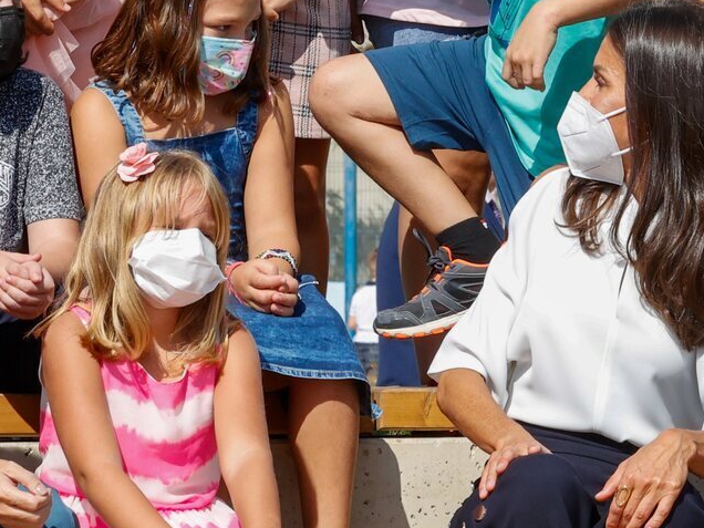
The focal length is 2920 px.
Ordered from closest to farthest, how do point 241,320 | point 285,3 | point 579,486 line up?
point 579,486
point 241,320
point 285,3

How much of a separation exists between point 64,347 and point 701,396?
4.58 feet

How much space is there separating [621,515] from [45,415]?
1.66m

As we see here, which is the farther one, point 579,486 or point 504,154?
point 504,154

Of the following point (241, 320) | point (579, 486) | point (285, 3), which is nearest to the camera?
point (579, 486)

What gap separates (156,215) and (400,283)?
3.41m

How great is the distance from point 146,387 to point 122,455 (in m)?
0.18

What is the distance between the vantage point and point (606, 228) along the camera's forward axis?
6458 millimetres

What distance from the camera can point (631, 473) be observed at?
572 cm

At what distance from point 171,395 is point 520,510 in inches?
45.5

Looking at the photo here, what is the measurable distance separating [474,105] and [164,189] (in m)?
1.74

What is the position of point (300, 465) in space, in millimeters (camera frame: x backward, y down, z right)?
(-7074, 488, -125)

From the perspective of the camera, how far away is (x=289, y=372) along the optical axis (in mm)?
6974

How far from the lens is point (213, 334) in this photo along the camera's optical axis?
662 centimetres

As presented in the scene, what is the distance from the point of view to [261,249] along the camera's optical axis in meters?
7.60

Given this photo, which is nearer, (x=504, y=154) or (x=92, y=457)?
(x=92, y=457)

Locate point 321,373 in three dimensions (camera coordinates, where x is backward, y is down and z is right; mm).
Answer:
(-7035, 264, -73)

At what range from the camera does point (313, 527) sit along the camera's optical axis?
6.99m

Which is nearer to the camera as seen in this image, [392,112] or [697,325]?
[697,325]

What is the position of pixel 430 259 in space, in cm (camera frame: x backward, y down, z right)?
(-808, -1, 22)

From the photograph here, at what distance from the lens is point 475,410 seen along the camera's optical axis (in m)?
6.15

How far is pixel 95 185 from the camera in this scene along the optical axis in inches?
298

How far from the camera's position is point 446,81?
8.21m
